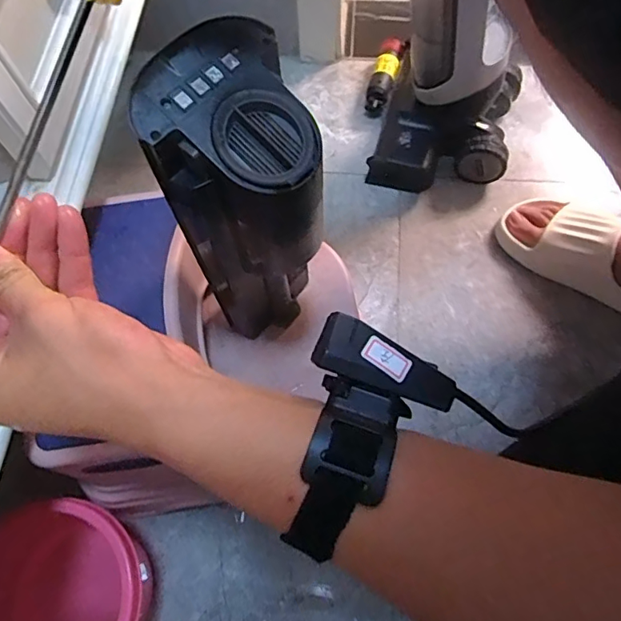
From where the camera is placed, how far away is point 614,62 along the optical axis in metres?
0.41

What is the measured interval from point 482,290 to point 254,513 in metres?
0.57

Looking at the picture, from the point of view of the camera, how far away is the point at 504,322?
2.277 feet

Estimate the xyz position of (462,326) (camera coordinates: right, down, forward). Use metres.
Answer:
(0.206, 0.022, 0.688)

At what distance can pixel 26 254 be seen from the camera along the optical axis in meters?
0.26

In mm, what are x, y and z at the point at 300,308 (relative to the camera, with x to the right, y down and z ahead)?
(-12, -2, 591)

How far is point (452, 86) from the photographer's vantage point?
0.67 meters

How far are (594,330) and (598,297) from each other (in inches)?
1.82

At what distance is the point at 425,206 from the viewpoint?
2.542 ft

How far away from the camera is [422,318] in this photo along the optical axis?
2.281ft

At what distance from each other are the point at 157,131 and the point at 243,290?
260 mm

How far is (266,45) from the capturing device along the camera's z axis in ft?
1.04

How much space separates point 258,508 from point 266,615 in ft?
1.35

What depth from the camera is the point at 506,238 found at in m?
0.74

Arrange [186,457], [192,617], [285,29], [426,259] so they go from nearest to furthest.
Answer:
[186,457] < [192,617] < [426,259] < [285,29]

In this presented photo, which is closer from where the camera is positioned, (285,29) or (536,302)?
(536,302)

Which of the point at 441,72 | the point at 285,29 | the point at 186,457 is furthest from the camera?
the point at 285,29

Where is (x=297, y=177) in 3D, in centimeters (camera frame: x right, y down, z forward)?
(-0.8, -8.1, 30.8)

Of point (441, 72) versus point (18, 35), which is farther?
point (441, 72)

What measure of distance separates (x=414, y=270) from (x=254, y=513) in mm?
554

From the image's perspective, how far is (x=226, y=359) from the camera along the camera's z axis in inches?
22.51

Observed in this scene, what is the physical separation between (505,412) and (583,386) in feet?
0.35
